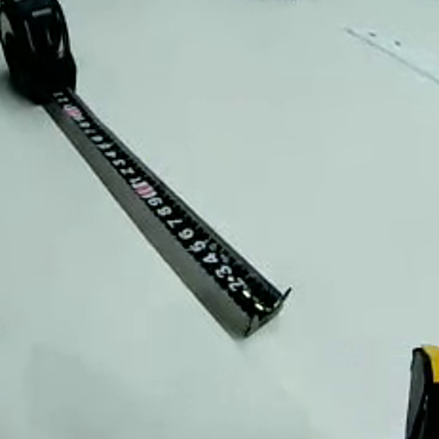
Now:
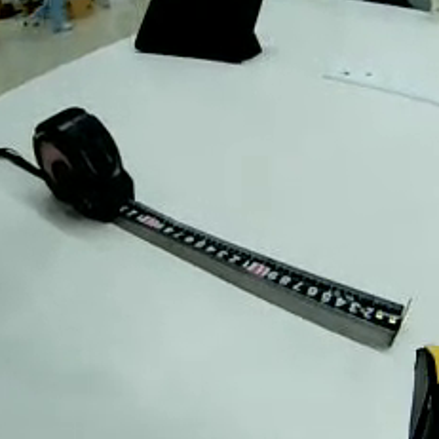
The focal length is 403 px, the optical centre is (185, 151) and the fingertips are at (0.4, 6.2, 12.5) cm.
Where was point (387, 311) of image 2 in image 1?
[258, 292]
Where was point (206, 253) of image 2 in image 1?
[105, 157]
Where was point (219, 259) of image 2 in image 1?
[114, 167]
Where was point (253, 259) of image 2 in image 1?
[146, 177]
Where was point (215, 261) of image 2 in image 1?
[110, 168]
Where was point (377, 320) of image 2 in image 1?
[241, 297]
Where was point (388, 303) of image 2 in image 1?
[265, 283]
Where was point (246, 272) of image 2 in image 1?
[131, 189]
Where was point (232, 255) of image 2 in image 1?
[128, 167]
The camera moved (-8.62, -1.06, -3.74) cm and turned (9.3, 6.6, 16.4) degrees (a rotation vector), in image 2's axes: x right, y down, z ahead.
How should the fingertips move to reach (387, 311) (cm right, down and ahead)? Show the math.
In image 1: (258, 292)
Lens distortion: too large to triangulate
Depth ~ 21.1 cm
Right of the camera ~ 12.3 cm
Down from the camera ~ 9.8 cm
From the fingertips = (right, down, depth) - fingertips = (12.3, 9.8, 21.1) - (0.4, 6.2, 12.5) = (11.9, 3.6, 8.6) cm
Is that point where the fingertips would close? no
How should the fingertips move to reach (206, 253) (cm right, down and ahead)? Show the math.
In image 1: (105, 157)
Lens distortion: small
Corrected for the turn = (105, 157) rotated by (-9.3, -6.6, -16.4) degrees = (69, 254)
Shift in x = 69 - 206 = -137 px
Pixels from centre = 69 - 185 = -116 px
Depth = (focal length * move right - pixels from centre * move ahead) / shift = (403 * (-8.62) - (-116) * (-3.74)) / (-137) = (-3473.86 - 433.84) / (-137) = -3907.7 / (-137) = 28.5 cm
Right of the camera ~ 1.5 cm
Down from the camera ~ 7.4 cm
From the fingertips = (right, down, depth) - fingertips = (1.5, 7.4, 28.5) - (0.4, 6.2, 12.5) = (1.1, 1.2, 16.0) cm
Is that point where the fingertips would close? no
